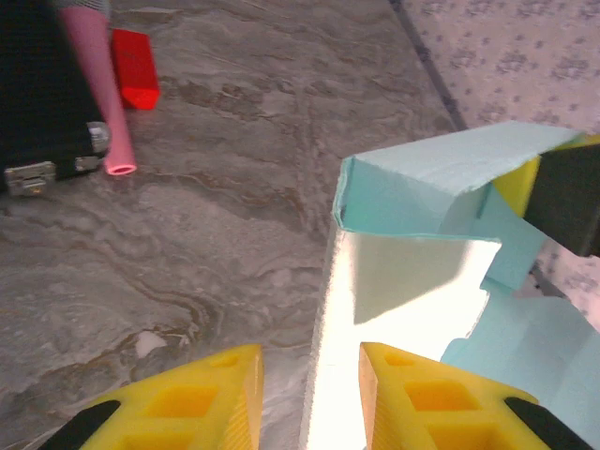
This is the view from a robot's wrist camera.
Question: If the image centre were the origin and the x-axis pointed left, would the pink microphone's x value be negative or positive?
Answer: Positive

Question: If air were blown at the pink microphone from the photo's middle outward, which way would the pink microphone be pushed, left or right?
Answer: Left

